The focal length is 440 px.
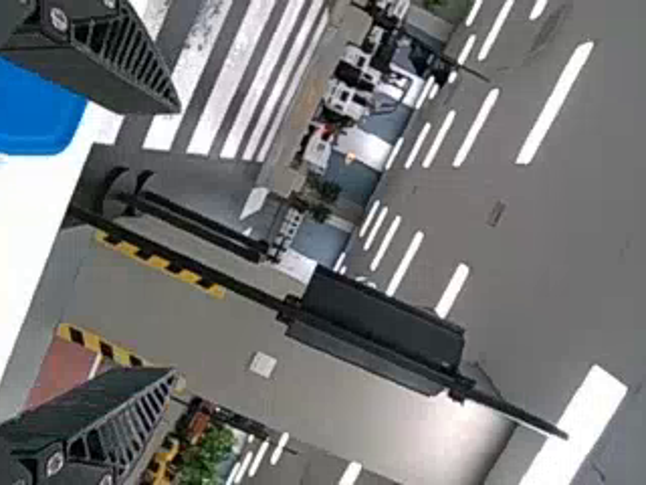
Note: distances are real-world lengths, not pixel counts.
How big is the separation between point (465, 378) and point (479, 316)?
6.448 ft

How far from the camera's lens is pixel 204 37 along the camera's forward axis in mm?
2533

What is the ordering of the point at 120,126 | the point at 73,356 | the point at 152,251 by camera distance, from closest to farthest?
1. the point at 152,251
2. the point at 120,126
3. the point at 73,356

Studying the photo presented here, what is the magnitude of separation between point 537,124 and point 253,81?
2.666 meters

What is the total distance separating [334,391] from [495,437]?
966 millimetres

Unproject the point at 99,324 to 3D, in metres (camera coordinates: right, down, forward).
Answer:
(-1.214, 0.447, 2.425)

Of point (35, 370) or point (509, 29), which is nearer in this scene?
point (35, 370)

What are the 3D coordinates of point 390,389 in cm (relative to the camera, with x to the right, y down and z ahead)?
(38.0, 81.9, 243.0)

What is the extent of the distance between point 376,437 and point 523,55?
5.129 m

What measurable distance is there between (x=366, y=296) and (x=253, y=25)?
243.8 centimetres

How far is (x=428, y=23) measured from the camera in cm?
907.2

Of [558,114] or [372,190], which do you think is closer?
[558,114]

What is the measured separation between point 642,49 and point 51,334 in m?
4.193

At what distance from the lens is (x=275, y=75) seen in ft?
14.733

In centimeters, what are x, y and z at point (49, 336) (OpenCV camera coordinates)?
(-145.4, 50.1, 237.3)

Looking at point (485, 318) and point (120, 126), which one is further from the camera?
point (485, 318)

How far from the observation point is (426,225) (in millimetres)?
6073

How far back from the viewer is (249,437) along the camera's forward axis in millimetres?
7342

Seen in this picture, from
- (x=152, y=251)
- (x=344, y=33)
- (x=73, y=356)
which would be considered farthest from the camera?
(x=344, y=33)

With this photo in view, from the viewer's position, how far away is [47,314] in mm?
2252

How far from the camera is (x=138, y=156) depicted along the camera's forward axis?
242.8cm

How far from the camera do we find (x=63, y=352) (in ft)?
9.254

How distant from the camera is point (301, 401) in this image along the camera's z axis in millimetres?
2454
